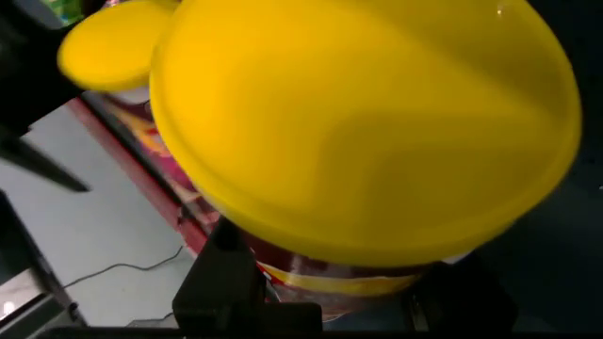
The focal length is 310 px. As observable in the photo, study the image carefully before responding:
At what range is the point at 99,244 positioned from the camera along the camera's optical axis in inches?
50.21

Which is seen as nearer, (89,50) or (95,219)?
(89,50)

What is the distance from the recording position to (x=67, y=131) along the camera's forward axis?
1.554 m

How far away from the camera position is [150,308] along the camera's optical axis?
1153mm

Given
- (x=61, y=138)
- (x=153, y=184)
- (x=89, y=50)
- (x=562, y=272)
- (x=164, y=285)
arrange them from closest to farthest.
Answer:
(x=89, y=50) < (x=562, y=272) < (x=153, y=184) < (x=164, y=285) < (x=61, y=138)

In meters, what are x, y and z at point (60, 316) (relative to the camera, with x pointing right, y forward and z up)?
(-0.345, 0.446, -0.209)

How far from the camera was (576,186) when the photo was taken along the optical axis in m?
0.313

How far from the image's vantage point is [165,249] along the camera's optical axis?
4.107 ft

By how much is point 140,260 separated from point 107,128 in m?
1.005

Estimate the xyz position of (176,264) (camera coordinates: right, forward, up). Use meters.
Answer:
(-0.490, 1.222, -0.367)

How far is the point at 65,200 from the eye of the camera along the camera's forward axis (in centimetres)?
137.4

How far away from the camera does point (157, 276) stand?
1.205 metres

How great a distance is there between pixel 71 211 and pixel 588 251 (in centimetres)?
165.5

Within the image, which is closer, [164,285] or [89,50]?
[89,50]

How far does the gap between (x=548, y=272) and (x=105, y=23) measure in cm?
37.6

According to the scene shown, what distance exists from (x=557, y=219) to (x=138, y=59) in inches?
14.55

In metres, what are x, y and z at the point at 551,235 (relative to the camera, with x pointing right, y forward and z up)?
(0.236, 0.291, -0.061)

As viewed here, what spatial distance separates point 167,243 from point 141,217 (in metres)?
0.177

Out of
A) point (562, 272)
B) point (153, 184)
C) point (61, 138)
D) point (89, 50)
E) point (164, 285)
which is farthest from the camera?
point (61, 138)

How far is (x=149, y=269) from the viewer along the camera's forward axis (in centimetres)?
122.0

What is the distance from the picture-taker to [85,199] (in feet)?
4.522

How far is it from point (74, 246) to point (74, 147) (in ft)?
1.691

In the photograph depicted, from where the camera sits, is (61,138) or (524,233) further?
(61,138)
